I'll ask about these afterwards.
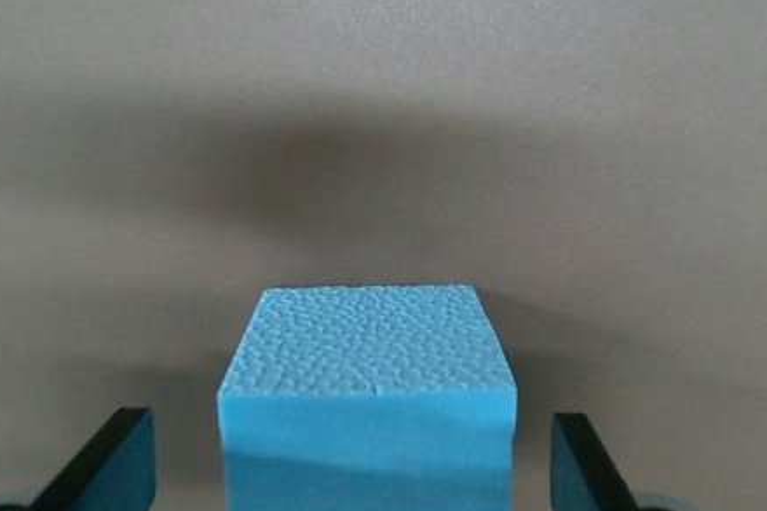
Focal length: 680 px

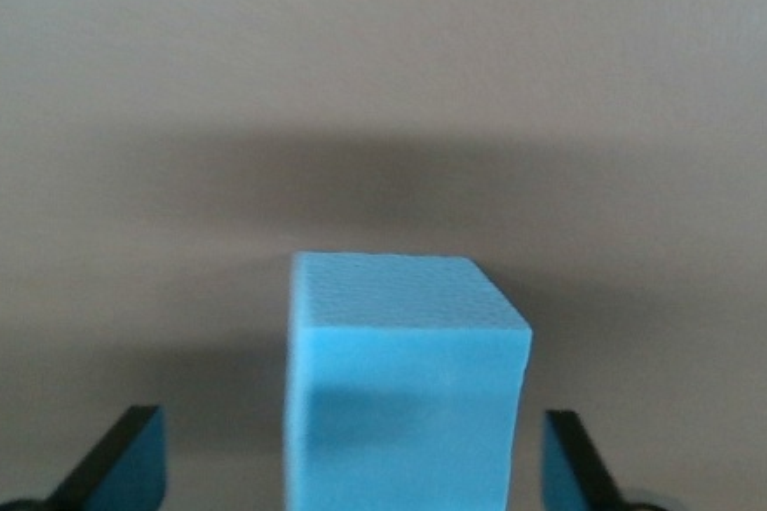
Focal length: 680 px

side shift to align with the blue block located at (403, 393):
12 millimeters right
